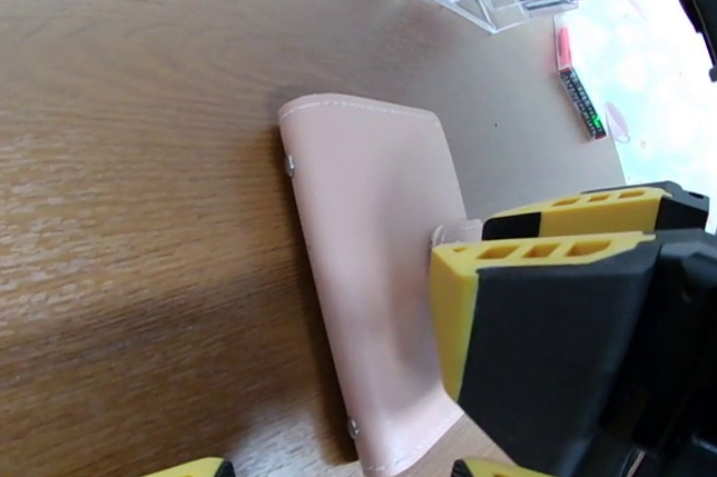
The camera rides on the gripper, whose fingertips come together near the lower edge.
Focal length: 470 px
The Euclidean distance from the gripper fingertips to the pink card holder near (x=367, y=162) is 85 mm.
